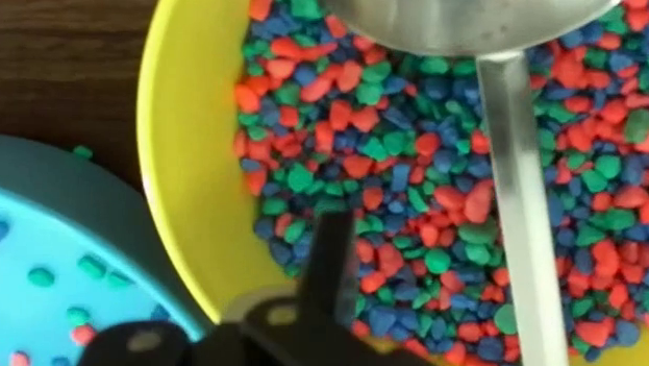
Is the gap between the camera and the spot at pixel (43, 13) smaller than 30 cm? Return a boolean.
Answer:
true
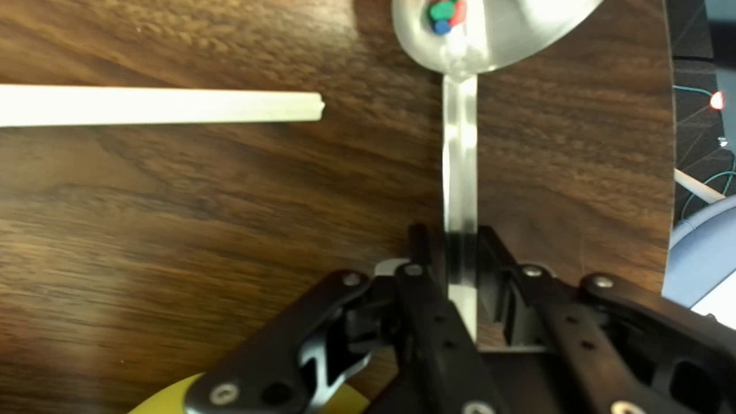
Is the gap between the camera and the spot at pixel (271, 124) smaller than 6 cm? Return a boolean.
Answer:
false
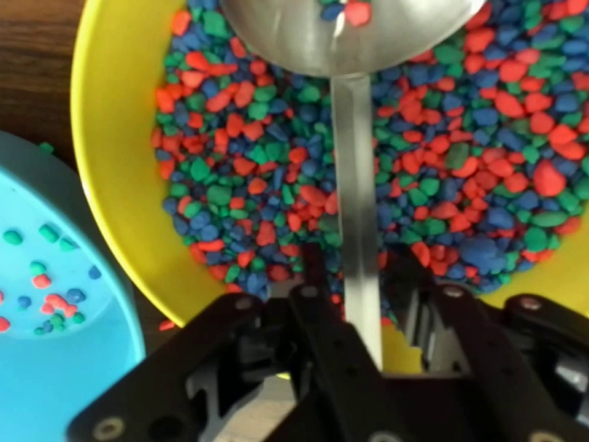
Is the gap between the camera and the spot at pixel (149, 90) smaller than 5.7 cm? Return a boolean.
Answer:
false
